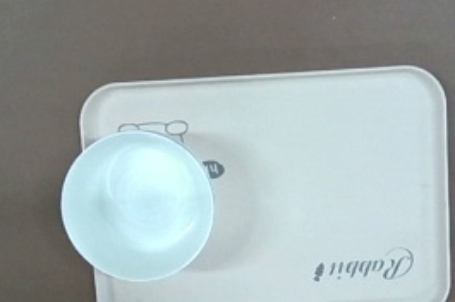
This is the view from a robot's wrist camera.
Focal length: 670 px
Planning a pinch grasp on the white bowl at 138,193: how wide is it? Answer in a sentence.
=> The true width of the white bowl at 138,193 is 119 mm.
